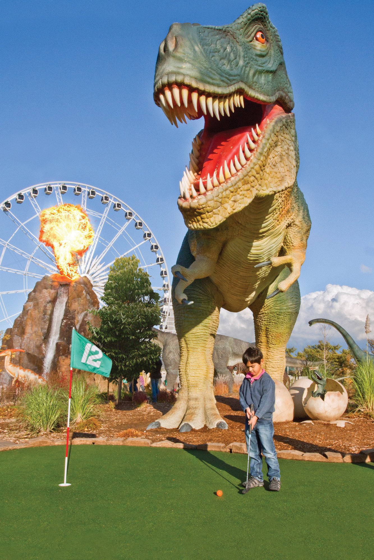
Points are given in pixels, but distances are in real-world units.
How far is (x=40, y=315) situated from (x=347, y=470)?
1788 centimetres

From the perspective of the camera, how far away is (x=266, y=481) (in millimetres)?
3504

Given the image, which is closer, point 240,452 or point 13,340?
point 240,452

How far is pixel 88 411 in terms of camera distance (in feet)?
22.7

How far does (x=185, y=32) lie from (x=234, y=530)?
320cm

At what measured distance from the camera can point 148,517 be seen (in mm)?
2689

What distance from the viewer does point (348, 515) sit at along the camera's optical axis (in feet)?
9.05

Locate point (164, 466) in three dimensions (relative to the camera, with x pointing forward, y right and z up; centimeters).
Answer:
(399, -19, -161)

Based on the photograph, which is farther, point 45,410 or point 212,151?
point 45,410

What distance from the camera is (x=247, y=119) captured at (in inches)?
166

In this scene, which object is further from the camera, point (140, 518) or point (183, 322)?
point (183, 322)

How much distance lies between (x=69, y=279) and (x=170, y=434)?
17283 millimetres

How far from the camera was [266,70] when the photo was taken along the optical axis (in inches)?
147

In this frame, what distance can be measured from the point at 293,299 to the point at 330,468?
2796mm

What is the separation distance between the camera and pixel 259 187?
12.4 feet

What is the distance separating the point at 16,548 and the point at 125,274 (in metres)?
9.69

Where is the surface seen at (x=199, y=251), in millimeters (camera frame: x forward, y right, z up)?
(5074, 138, 309)

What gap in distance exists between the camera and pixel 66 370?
17328mm

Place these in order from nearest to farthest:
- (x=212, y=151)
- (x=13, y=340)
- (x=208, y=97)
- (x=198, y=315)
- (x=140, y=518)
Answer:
(x=140, y=518) < (x=208, y=97) < (x=212, y=151) < (x=198, y=315) < (x=13, y=340)

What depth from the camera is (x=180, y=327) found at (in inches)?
230

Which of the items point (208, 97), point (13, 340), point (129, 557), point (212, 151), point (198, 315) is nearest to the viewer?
point (129, 557)

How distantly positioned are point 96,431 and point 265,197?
405 centimetres

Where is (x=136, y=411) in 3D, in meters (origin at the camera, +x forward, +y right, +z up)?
(8.98, -0.97, -2.54)
